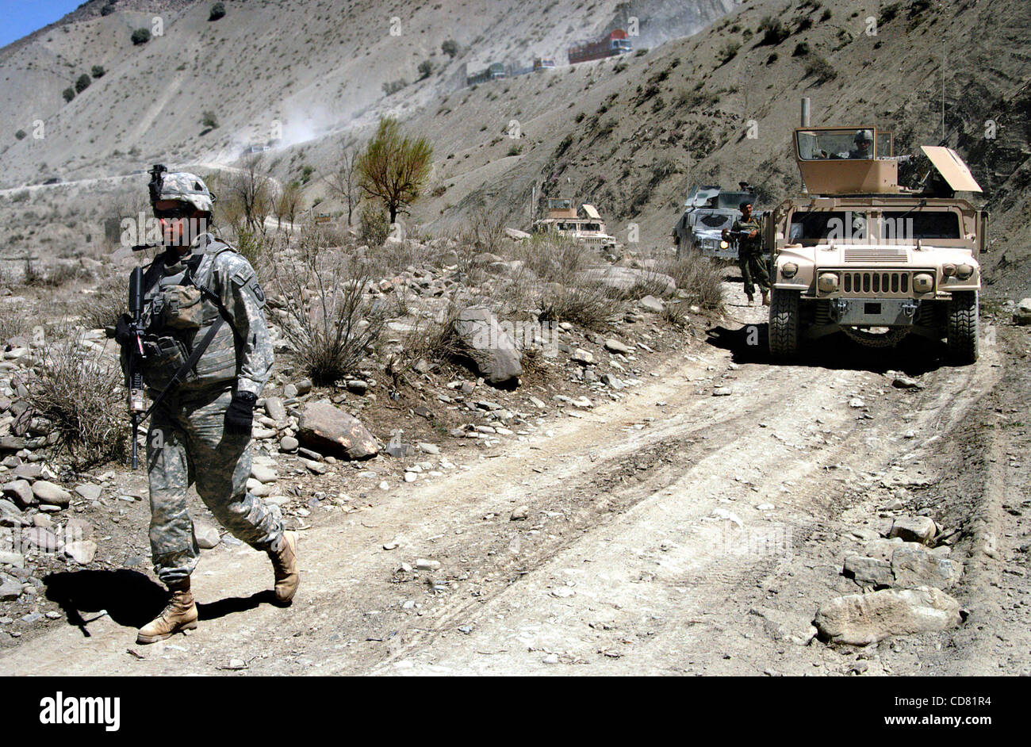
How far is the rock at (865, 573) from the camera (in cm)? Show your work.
Edge pixels: (843, 566), (894, 577)
Real size ≈ 23.2 cm
Apparent size = sqrt((894 - 843)^2 + (577 - 566)^2) = 52 px
Focal length ≈ 790 px
Depth = focal length * real size / apparent size = 790 * 23.2 / 52 = 352.5 cm
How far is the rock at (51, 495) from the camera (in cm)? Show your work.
Edge pixels: (31, 489), (71, 497)
Real size ≈ 21.6 cm
Apparent size = sqrt((71 - 31)^2 + (497 - 489)^2) = 41 px
Depth = focal length * real size / apparent size = 790 * 21.6 / 41 = 416.2 cm
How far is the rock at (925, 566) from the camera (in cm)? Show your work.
Edge pixels: (890, 564), (960, 567)
Real size ≈ 30.1 cm
Apparent size = sqrt((960 - 890)^2 + (567 - 564)^2) = 70 px
Depth = focal length * real size / apparent size = 790 * 30.1 / 70 = 339.7 cm
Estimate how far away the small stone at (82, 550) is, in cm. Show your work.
Edge pixels: (63, 547), (97, 547)
Real size ≈ 16.2 cm
Apparent size = 97 - 63 = 34 px
Depth = focal length * real size / apparent size = 790 * 16.2 / 34 = 376.4 cm
